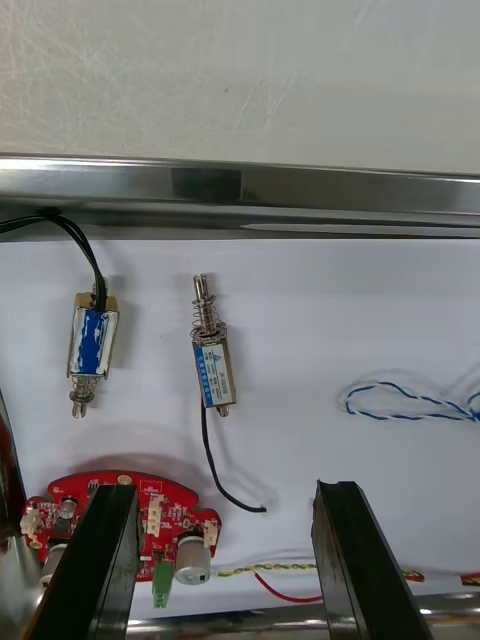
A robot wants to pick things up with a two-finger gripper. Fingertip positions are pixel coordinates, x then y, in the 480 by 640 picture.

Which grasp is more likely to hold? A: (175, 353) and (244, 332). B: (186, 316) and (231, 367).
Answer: A

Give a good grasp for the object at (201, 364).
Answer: [[166, 349], [254, 336]]

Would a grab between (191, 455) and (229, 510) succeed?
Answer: No

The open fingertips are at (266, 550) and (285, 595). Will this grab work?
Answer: No

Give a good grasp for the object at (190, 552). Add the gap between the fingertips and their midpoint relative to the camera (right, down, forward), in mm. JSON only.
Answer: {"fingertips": [[180, 527], [219, 568]], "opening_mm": 38, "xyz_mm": [-14, 114, 186]}

